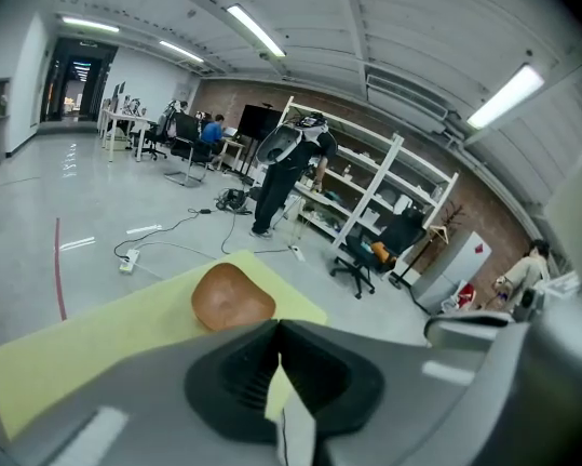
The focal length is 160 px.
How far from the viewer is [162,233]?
110.3 centimetres

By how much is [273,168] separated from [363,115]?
249.8 cm

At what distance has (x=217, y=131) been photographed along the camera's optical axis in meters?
2.866

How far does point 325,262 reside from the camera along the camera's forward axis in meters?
2.040

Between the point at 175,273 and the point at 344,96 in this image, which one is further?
the point at 344,96

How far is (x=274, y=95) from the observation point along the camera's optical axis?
321.2 centimetres

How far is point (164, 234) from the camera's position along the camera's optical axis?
1105 mm

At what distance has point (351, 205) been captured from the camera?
293.0cm

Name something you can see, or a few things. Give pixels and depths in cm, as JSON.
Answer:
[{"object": "person", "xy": [286, 168], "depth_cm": 142.9}, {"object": "brown dome", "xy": [231, 296], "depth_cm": 47.6}]

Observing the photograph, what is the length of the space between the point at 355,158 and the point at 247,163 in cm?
243.7

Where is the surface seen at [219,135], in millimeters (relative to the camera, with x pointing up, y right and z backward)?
(2075, -1463, -2958)

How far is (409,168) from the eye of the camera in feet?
8.078

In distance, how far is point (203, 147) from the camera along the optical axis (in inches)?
87.80

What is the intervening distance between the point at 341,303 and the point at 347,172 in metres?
1.973

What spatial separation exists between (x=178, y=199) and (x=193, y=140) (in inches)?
42.34

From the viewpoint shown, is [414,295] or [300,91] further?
[300,91]

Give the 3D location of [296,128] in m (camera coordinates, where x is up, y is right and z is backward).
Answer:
(0.933, 0.061, -1.316)

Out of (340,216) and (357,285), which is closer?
(357,285)
